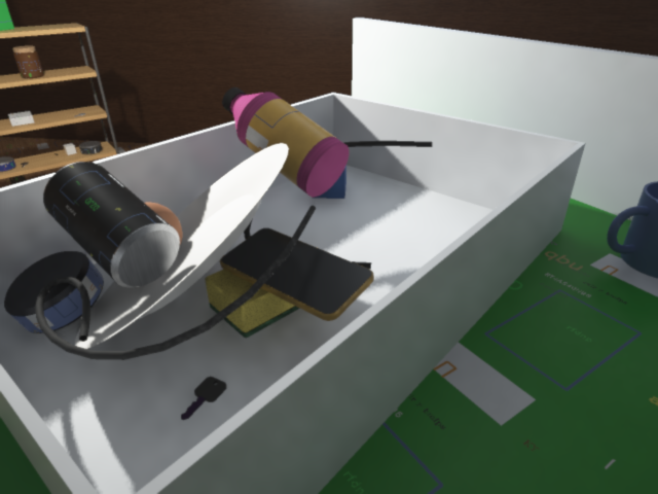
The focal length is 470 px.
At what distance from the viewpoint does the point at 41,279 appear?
1.519 ft

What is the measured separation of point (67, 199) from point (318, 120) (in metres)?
0.45

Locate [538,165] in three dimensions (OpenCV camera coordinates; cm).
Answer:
(26.9, -10.5, 60.9)

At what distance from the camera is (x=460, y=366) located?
42.2cm

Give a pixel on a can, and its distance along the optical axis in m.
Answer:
[111, 223], 0.392 m

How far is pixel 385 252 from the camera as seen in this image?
1.908 ft

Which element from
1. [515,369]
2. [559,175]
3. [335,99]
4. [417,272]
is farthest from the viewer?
[335,99]

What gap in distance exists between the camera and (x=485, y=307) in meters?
0.48

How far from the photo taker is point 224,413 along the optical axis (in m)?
0.38

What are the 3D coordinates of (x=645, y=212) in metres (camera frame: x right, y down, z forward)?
(0.346, -0.038, 0.519)

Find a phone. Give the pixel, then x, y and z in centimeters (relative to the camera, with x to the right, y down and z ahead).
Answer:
(300, 273), at (-2.7, 2.5, 44.5)

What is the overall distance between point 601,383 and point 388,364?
203 millimetres

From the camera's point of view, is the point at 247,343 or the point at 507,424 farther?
the point at 247,343

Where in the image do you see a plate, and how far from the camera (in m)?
(194, 245), 0.478 m

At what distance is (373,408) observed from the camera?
0.35 metres

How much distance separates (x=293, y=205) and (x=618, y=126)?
452 mm

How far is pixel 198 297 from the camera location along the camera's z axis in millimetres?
507

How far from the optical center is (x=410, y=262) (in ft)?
1.84

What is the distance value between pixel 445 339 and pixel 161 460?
9.74 inches

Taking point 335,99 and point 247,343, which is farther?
point 335,99
